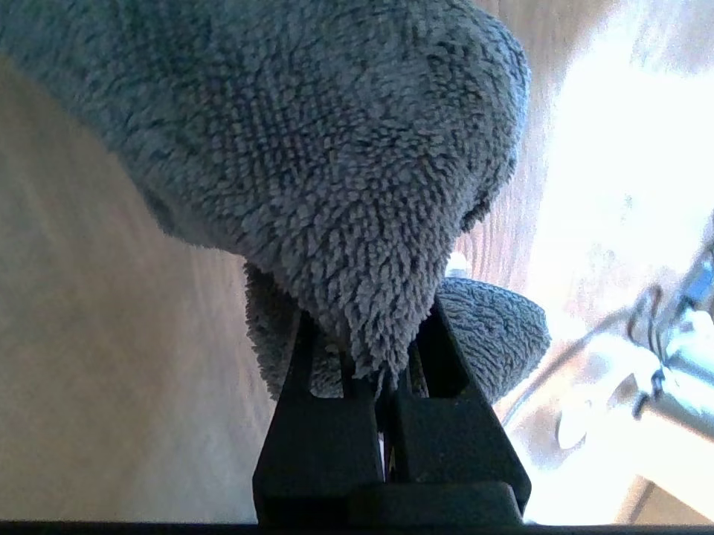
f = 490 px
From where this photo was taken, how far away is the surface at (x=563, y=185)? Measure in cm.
46.9 cm
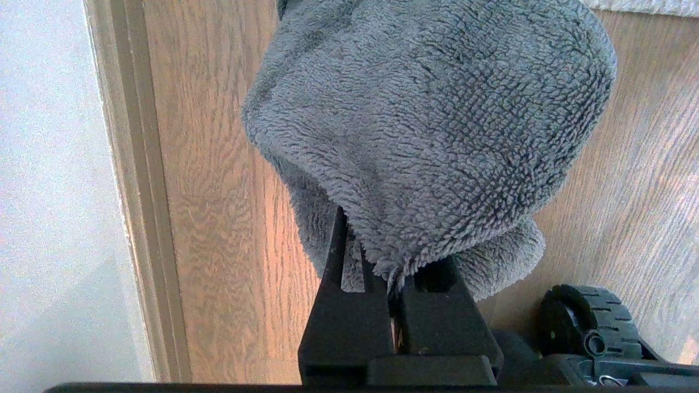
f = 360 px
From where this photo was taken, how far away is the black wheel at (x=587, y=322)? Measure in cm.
44.1 cm
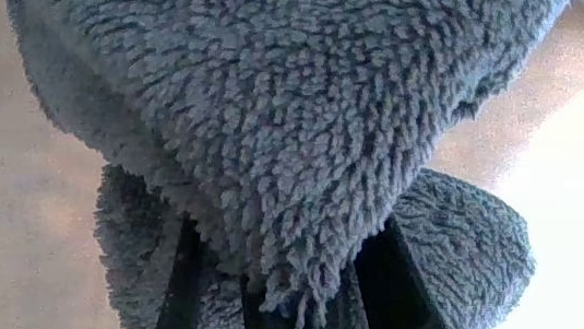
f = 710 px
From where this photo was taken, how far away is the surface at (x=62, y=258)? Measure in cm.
34.7 cm
